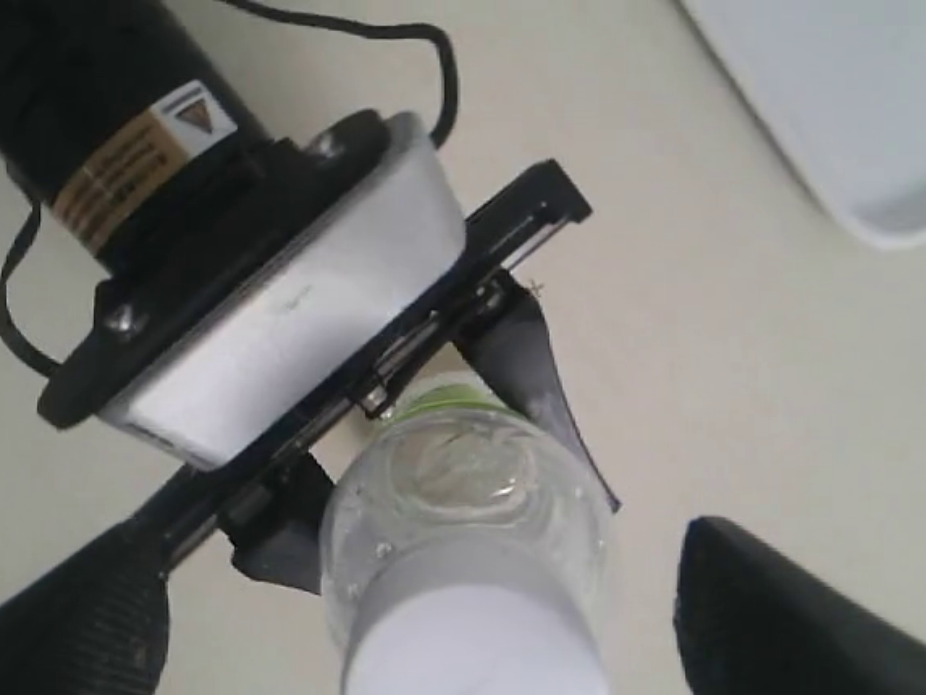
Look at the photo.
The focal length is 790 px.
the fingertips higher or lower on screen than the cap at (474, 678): Higher
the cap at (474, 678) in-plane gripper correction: Right: 0.7 cm, down: 1.0 cm
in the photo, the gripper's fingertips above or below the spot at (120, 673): Above
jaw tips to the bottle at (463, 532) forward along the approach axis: 1.7 cm
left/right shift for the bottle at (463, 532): Right: 0.7 cm
